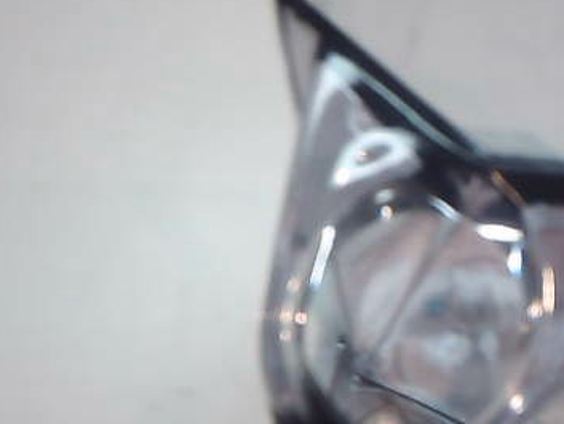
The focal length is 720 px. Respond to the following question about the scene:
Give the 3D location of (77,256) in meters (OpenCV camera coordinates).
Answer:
(-0.050, 0.011, 0.185)

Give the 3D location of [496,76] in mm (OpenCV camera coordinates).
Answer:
(63, -40, 211)

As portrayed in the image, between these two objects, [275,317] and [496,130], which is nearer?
[275,317]

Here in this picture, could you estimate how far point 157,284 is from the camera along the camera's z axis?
0.179 m

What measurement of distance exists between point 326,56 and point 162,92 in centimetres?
5.0

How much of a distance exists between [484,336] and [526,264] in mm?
23

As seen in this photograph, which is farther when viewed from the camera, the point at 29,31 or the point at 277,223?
the point at 29,31

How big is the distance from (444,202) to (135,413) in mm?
91

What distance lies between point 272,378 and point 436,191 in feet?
0.217

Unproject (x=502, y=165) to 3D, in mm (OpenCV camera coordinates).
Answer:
(60, -13, 193)

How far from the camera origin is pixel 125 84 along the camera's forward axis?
8.61 inches

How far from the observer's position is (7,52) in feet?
0.753

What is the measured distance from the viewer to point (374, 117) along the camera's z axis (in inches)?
8.06

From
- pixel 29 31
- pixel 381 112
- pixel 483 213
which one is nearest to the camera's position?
pixel 483 213

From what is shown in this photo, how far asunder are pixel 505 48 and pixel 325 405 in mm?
124

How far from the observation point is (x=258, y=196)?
0.192m

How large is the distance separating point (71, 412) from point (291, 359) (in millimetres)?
49

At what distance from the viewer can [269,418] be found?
0.158 metres

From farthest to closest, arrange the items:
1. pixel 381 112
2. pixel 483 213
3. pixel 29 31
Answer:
pixel 29 31
pixel 381 112
pixel 483 213

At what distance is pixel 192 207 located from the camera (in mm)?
191

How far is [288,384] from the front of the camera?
16.1cm

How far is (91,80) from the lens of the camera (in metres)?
0.220

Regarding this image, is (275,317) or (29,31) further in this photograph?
(29,31)
